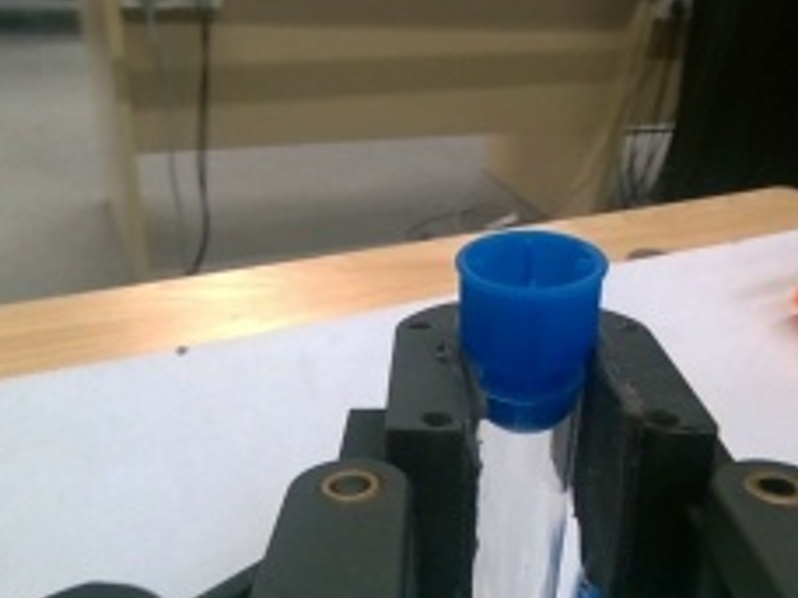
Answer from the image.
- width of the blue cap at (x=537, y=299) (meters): 0.017
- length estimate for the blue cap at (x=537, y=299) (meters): 0.028
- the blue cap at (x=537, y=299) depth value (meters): 0.091
